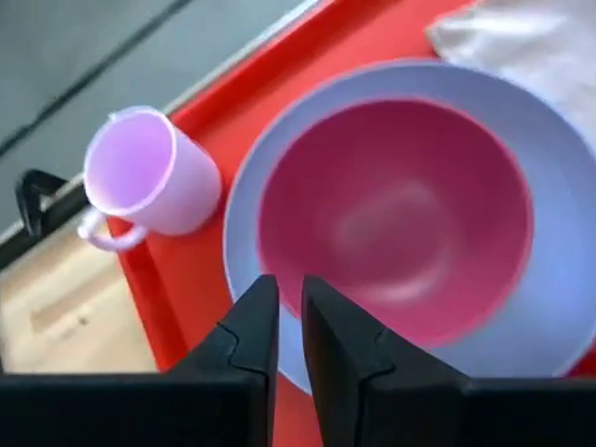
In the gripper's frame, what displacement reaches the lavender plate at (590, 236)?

right by 0.188 m; down by 0.031 m; forward by 0.126 m

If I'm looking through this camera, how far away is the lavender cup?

~0.365 m

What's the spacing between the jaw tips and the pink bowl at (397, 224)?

~0.196 m

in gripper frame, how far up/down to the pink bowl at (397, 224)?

down by 0.040 m

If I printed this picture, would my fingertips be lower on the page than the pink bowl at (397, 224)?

yes

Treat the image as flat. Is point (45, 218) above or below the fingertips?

above

